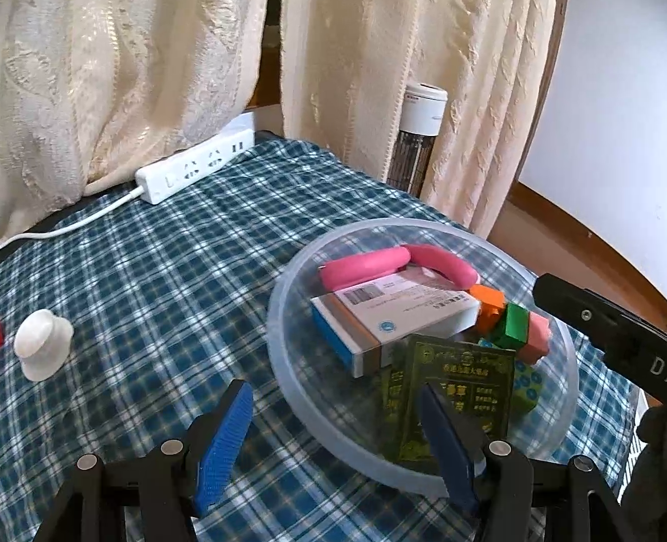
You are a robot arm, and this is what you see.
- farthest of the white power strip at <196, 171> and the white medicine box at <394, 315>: white power strip
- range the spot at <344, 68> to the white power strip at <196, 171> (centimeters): 30.1
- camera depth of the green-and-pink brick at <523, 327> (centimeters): 19.1
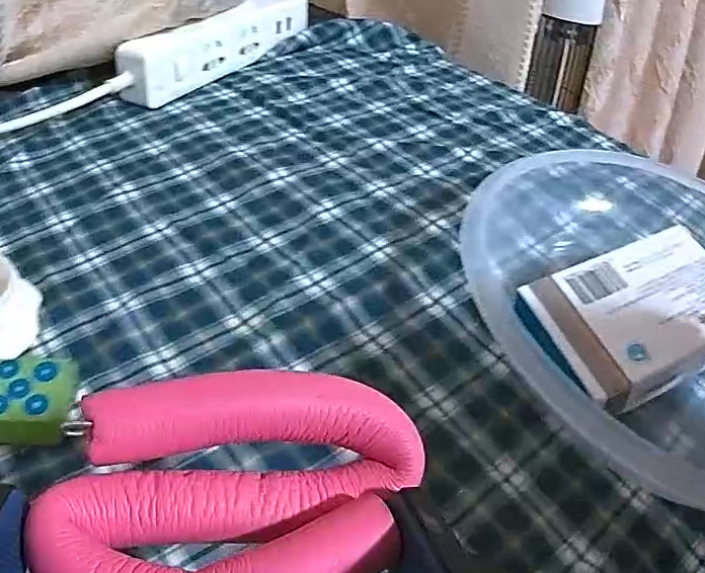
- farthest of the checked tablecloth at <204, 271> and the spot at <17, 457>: checked tablecloth at <204, 271>
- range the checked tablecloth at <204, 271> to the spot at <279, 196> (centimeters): 6.9
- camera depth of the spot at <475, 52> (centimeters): 61.4
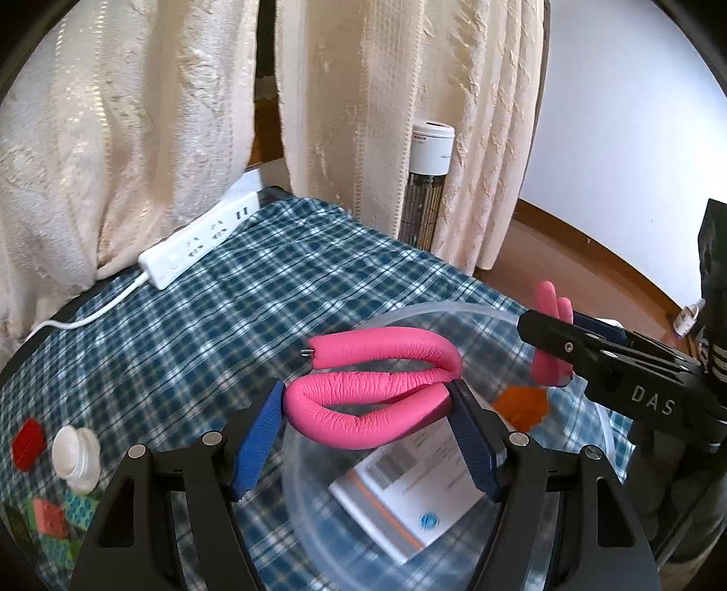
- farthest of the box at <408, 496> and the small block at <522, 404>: small block
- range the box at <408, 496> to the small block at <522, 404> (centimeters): 9.4
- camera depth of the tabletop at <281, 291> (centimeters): 26.7
